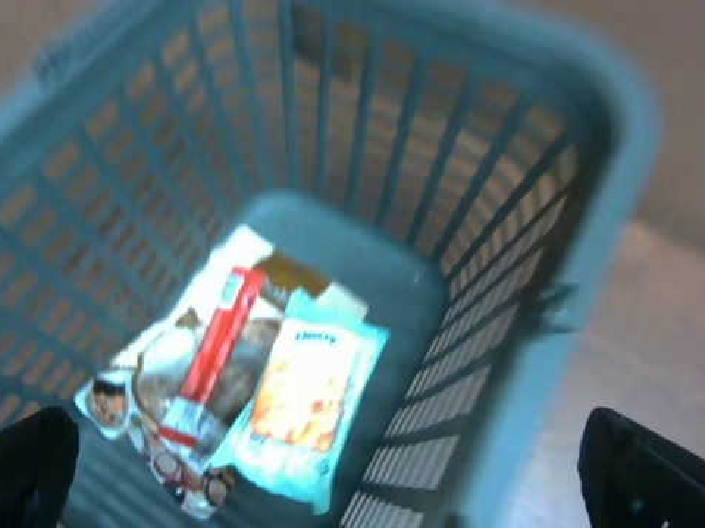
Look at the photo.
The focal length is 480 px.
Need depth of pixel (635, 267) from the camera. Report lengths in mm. Somewhere near 526 mm.
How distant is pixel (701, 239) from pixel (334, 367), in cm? That's roughly 47.6 cm.
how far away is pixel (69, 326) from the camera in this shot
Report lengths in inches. About 13.2 in.
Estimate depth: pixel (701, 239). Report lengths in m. The depth is 0.546 m.
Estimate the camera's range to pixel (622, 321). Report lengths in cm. Roughly 49.8 cm from the viewpoint.
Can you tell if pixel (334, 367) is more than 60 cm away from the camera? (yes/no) no
